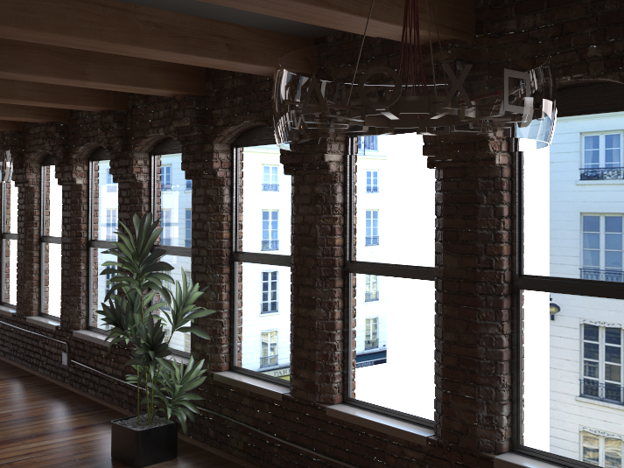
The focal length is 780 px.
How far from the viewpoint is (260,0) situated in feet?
11.9

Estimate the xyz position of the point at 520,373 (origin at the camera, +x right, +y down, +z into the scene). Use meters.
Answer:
(1.23, 0.83, 4.66)

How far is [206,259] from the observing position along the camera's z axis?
272 inches

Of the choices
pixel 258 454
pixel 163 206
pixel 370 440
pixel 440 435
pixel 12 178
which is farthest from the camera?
pixel 12 178

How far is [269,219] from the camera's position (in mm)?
6528

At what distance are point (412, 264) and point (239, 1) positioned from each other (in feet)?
7.75

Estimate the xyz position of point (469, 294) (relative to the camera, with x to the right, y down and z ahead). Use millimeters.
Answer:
(951, 363, 4719)

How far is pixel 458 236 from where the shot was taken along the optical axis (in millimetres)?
4779

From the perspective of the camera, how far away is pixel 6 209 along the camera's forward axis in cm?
1126

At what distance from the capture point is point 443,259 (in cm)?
486

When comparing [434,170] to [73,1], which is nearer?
[73,1]

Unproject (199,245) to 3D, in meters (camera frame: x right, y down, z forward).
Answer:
(-1.01, 0.10, 6.98)

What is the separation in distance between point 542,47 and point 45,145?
657 cm

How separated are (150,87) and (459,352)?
11.2 ft

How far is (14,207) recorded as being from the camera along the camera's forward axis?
1102 cm

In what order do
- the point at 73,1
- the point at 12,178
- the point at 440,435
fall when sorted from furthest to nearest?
1. the point at 12,178
2. the point at 440,435
3. the point at 73,1

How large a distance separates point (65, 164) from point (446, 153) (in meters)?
7.37

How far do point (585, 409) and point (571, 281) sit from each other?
707 mm

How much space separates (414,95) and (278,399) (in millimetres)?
4625

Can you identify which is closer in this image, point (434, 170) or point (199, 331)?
point (434, 170)

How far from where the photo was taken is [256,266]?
6.63 m

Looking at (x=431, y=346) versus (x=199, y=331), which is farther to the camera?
(x=199, y=331)

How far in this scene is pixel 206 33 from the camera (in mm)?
5071
